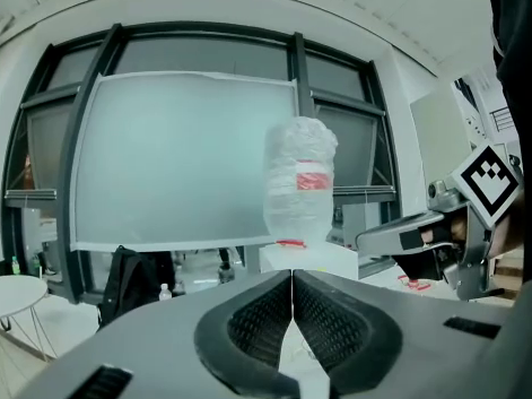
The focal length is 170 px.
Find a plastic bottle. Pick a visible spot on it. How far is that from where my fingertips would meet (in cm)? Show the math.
Where the fingertips would meet: at (302, 266), depth ≈ 11.0 cm
Plastic bottle: at (298, 148), depth ≈ 60.0 cm
Ahead = object depth - fingertip depth = 60.0 - 11.0 = 49.0 cm
Right of the fingertips ≈ 1.9 cm
Down from the fingertips ≈ -19.5 cm
Distance = √(ahead² + right² + down²) = √(49.0² + 1.9² + (-19.5)²) = 52.8 cm
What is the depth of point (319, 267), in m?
0.54
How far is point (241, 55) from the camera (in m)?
1.36
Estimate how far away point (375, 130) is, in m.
1.74
